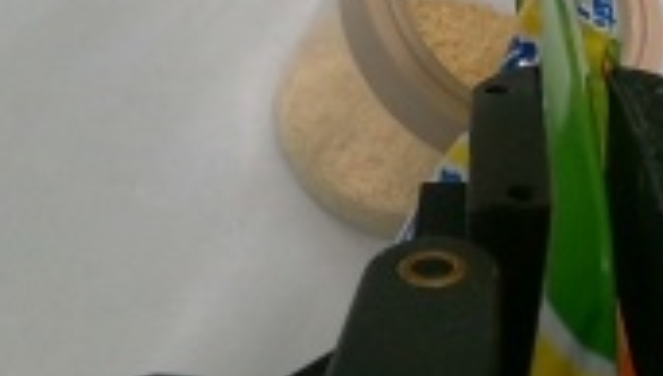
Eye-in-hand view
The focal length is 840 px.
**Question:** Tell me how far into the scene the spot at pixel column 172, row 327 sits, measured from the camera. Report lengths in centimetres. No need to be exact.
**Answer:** Approx. 24 centimetres.

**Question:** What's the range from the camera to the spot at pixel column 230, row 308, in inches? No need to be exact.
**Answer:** Approx. 10 inches.

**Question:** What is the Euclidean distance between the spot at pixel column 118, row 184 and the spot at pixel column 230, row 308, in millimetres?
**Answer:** Approx. 47 millimetres.

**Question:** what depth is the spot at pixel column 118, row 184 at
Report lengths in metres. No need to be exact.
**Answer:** Approx. 0.25 metres.

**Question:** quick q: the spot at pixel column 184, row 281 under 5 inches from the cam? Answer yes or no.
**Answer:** No.

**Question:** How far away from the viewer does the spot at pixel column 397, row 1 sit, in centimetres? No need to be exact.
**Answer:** Approx. 18 centimetres.

